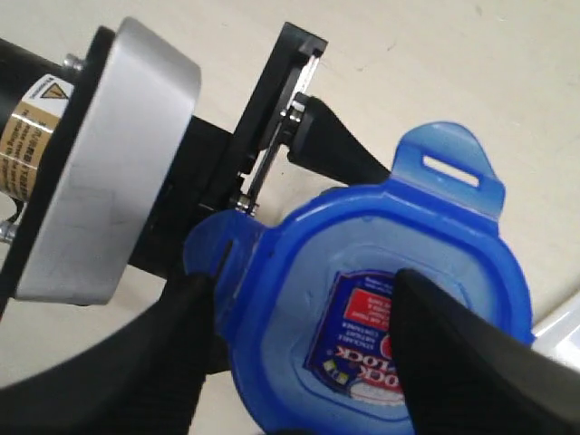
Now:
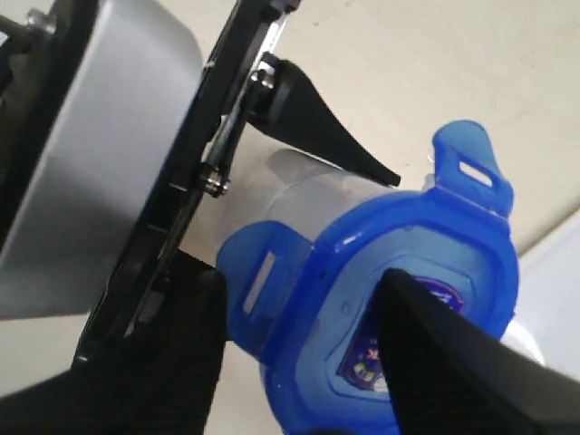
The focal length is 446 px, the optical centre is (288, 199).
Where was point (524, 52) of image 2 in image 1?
[572, 77]
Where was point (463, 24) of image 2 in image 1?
[505, 56]
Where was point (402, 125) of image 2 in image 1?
hidden
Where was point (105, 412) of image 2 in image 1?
on the gripper
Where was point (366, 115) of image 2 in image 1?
hidden
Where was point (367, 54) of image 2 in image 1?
[409, 92]
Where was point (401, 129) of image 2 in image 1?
hidden
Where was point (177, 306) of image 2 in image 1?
on the gripper
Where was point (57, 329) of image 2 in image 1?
hidden
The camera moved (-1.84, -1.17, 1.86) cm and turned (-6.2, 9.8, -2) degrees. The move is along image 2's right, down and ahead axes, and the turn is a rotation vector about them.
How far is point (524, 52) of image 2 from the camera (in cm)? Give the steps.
Same point in image 1: (572, 77)
Lens distortion: small
Without the rotation = (572, 77) rotated by (6.2, -9.8, 2) degrees = (486, 45)
Disparity in x = 486 - 524 = -38 px
Pixels from centre = 486 - 288 = 198 px
Depth = (focal length * move right - pixels from centre * move ahead) / disparity = (446 * (-1.84) - 198 * 1.86) / (-38) = (-820.64 - 368.28) / (-38) = -1188.92 / (-38) = 31.3 cm
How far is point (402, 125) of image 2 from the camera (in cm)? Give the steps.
Same point in image 1: hidden, so can't triangulate
Depth by eye ≈ 30.3 cm
